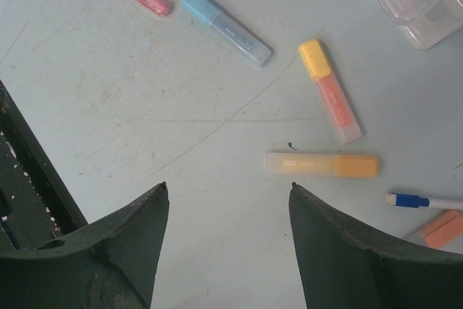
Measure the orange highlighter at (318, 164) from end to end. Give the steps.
Physical size ~ 11.5 cm
Opposite edges: (265, 162), (378, 167)
Apparent size = sqrt((378 - 265)**2 + (167 - 162)**2) = 113 px
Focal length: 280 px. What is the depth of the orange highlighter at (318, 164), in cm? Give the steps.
Distance = focal length * physical size / apparent size = 280 * 11.5 / 113 = 28.5 cm
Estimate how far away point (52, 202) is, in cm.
34.9
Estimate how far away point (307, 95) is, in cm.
31.4
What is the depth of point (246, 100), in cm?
32.2
